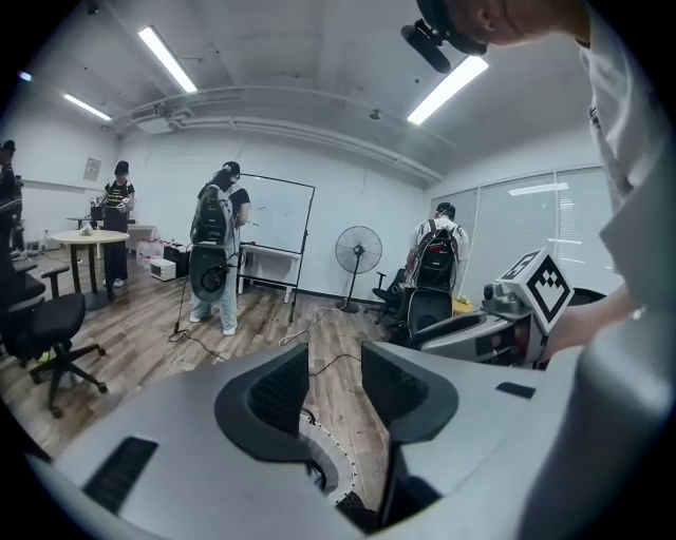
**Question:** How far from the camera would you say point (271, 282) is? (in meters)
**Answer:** around 2.022 m

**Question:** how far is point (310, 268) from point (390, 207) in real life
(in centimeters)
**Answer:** around 199.8 cm

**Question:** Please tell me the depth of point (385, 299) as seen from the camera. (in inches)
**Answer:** around 95.8 in

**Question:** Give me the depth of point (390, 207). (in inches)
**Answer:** around 118.4 in

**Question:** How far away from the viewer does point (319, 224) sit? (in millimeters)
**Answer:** around 2804 mm

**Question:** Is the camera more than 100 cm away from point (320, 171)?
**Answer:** yes

